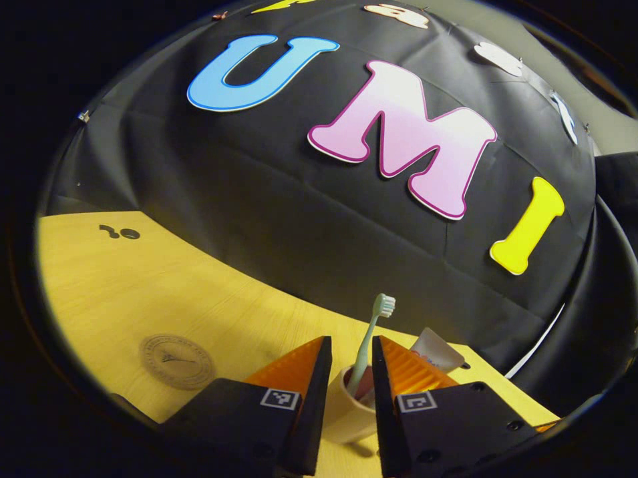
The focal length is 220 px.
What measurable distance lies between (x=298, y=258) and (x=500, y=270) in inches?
20.31

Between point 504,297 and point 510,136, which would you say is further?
point 504,297

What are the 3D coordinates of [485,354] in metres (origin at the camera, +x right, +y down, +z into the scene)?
(0.572, 0.478, 0.483)

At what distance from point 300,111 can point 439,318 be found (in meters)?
0.642

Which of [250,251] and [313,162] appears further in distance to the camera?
[250,251]

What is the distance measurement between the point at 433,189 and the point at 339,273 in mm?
279

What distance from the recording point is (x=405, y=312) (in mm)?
459

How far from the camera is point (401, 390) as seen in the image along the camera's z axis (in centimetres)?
6.9

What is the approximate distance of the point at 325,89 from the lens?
336 millimetres

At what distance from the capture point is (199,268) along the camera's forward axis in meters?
0.400

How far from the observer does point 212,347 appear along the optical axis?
0.697 ft

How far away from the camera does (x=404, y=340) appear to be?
43.4 cm

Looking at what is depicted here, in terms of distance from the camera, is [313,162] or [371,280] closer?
[313,162]

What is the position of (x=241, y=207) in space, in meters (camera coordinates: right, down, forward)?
(-0.164, -0.073, 0.425)

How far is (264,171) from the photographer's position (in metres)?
0.396

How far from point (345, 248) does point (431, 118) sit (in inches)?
14.60

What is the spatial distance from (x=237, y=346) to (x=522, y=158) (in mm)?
740

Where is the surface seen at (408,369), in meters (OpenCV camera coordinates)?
(0.043, 0.078, 0.085)

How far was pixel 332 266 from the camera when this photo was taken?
17.53 inches

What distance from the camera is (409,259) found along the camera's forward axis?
0.421m

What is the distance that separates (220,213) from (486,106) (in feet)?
2.296
